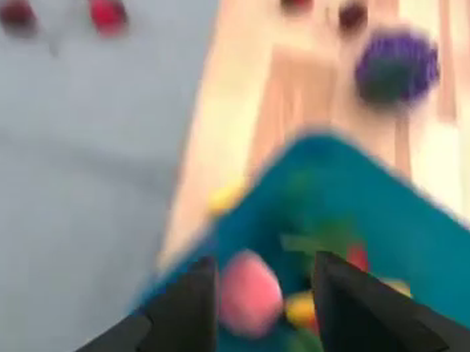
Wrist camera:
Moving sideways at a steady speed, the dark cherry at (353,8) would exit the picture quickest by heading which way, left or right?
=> Right
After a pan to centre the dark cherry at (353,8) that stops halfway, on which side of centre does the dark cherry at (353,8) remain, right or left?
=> Right
